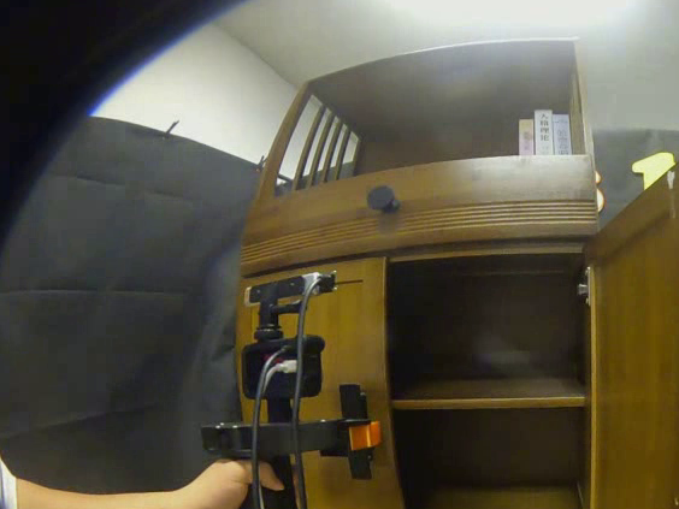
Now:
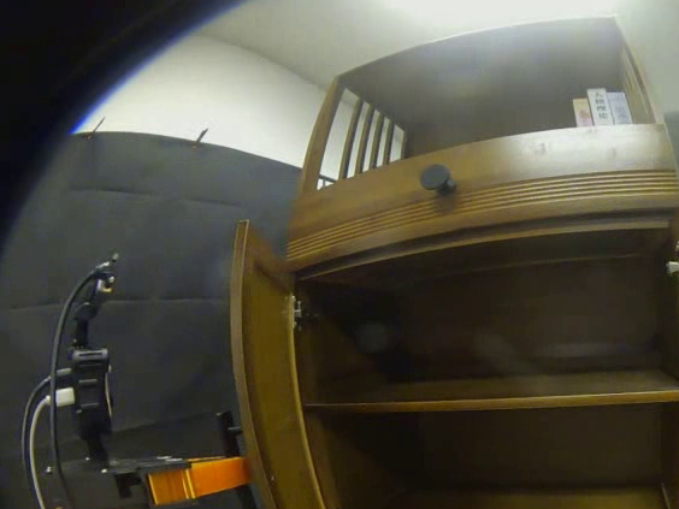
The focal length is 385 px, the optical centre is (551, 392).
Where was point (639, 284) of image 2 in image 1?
[564, 298]
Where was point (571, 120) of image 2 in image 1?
[514, 142]
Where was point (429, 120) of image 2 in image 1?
[385, 129]
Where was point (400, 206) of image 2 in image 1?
[348, 221]
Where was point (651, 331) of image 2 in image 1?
[571, 342]
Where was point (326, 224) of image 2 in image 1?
[280, 232]
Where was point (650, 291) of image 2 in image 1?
[571, 306]
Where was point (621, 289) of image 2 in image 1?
[547, 301]
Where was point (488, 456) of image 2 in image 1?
[420, 454]
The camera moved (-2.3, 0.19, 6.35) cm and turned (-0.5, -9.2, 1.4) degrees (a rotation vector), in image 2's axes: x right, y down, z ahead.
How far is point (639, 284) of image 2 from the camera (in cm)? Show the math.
Same point in image 1: (564, 298)
Lens distortion: too large to triangulate
Depth ≈ 68.8 cm
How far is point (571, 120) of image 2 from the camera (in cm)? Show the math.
Same point in image 1: (514, 142)
Lens distortion: too large to triangulate
Depth ≈ 61.5 cm
